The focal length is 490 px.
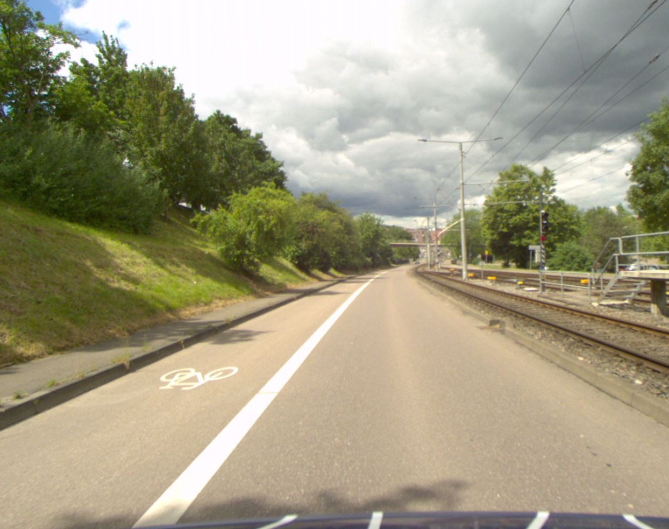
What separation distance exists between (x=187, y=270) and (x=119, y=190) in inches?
166

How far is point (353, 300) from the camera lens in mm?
21382

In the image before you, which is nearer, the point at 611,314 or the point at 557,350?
the point at 557,350

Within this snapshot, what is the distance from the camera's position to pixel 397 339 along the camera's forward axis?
33.9 ft

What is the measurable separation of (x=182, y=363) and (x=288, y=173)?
6674 centimetres

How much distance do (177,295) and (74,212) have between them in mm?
6010

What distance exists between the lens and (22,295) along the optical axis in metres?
10.3

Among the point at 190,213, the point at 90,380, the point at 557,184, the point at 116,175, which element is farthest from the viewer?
the point at 557,184

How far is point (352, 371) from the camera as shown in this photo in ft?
25.0

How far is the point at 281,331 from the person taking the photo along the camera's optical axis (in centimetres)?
1252

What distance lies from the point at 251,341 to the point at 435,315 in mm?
5783

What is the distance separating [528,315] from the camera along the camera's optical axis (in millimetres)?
13678

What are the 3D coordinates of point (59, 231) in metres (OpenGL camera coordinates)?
(-7.56, 0.90, -14.53)

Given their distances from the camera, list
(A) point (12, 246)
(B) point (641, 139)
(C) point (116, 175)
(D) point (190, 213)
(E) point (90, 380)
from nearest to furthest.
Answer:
(E) point (90, 380)
(A) point (12, 246)
(C) point (116, 175)
(B) point (641, 139)
(D) point (190, 213)

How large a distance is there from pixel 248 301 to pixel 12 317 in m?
11.1

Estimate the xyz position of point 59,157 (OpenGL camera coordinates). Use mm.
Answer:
(-9586, 3771, -18457)

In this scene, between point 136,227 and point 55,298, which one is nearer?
point 55,298

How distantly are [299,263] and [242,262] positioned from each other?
49.1 ft

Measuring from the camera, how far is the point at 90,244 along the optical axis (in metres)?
15.3

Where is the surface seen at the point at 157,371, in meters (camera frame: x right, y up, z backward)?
(-2.84, -1.76, -8.38)

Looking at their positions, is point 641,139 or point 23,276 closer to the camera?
point 23,276

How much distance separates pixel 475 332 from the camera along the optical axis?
10.7 m

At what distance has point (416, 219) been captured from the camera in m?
71.6
